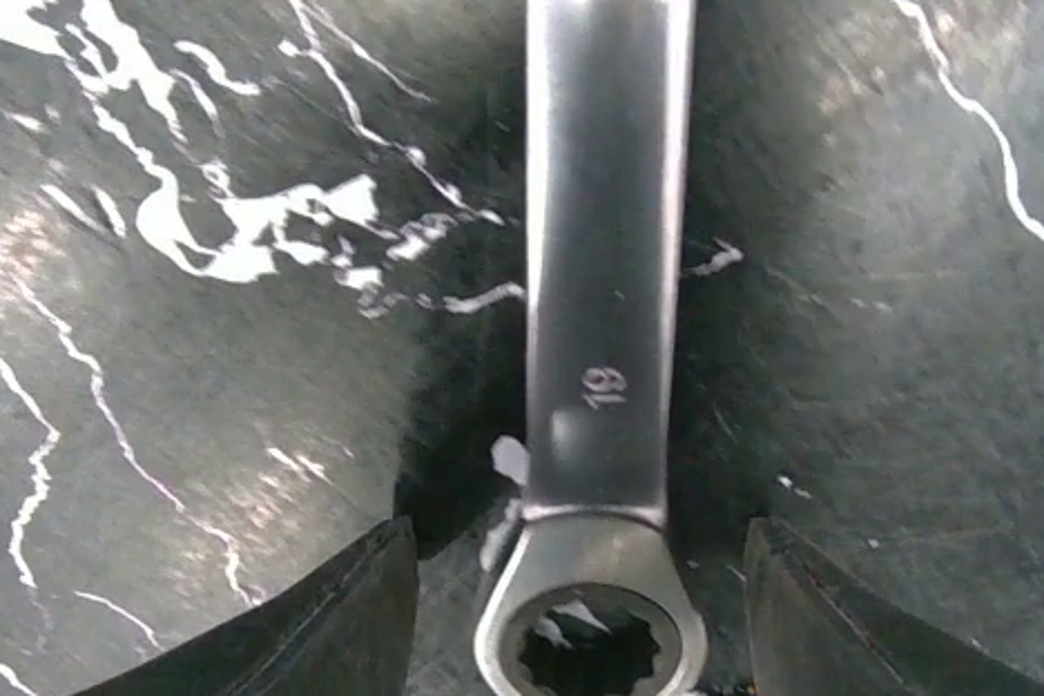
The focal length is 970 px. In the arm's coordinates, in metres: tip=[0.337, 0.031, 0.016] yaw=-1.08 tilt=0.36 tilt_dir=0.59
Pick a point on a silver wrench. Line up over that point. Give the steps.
Silver wrench: pixel (592, 630)
Where the gripper would land: (578, 539)
Error right in the image ~ 0.002 m
Error up in the image ~ -0.020 m
Image right, in the arm's axes = (cos(yaw), sin(yaw)) = (cos(-1.08), sin(-1.08)) = (0.471, -0.882)
Image up, in the arm's axes = (-sin(yaw), cos(yaw)) = (0.882, 0.471)
Move = error right * image right + error up * image up = 0.002 * (0.471, -0.882) + (-0.020) * (0.882, 0.471) = (-0.017, -0.011) m
New position = tip + move = (0.337, 0.031) + (-0.017, -0.011) = (0.320, 0.020) m
Distance to move = sqrt((-0.017)**2 + (-0.011)**2) = 0.02025 m
Lined up before moving (within 0.02 m)? 0.02025 >= 0.02, so no
